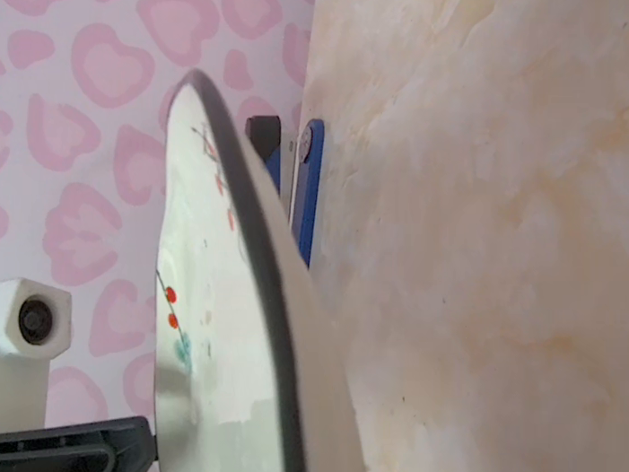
depth to the spot at (301, 208): 49 centimeters
larger camera distance the spot at (608, 71) or the spot at (382, 139): The spot at (382, 139)
estimated depth of the spot at (109, 315): 58 centimeters
